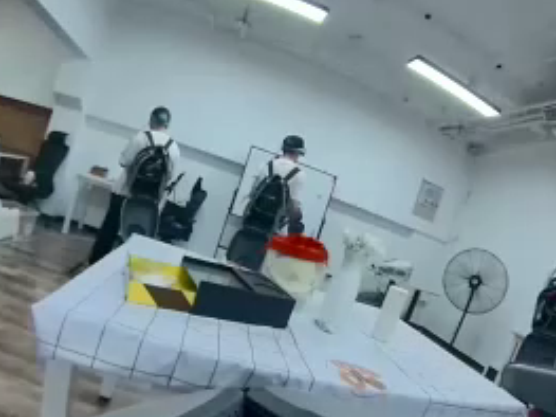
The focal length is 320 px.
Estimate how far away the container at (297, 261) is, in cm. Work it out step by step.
True size ≈ 19.6 cm
Edges: (271, 240), (321, 282)
Apparent size = √((321 − 271)² + (282 − 240)²) = 65 px
Distance from the camera = focal length × true size ÷ apparent size = 320 × 19.6 ÷ 65 = 96.5 cm
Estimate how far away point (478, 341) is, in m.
3.56
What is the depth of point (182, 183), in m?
3.98
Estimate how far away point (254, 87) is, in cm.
389.7
